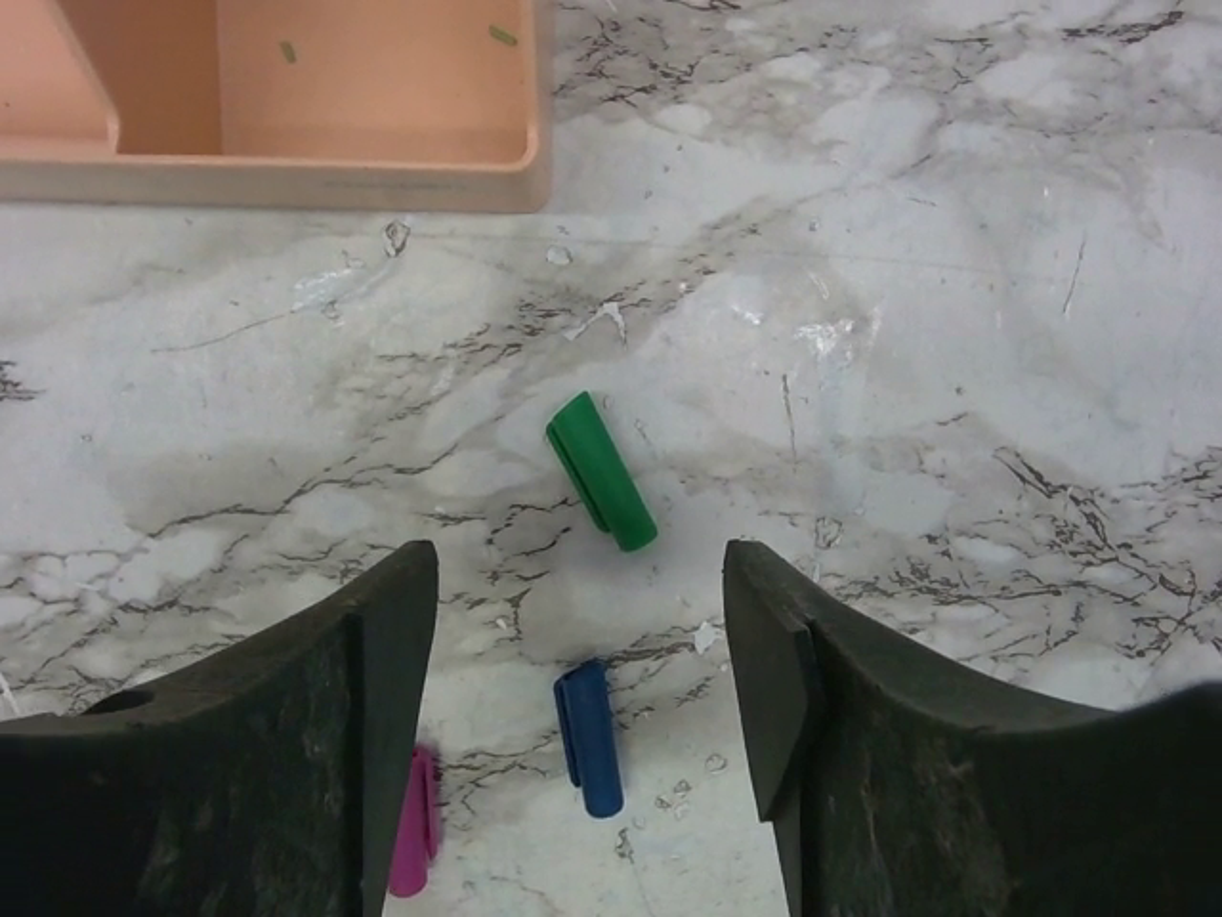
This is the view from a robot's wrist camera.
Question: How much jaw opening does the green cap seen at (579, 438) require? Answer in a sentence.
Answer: To grasp the green cap seen at (579, 438), the gripper must open about 1.3 cm.

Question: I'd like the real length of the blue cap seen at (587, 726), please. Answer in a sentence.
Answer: The longest side of the blue cap seen at (587, 726) is approximately 4.2 cm.

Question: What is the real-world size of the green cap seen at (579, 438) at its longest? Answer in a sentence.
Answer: The estimated length of the green cap seen at (579, 438) is 4.1 cm.

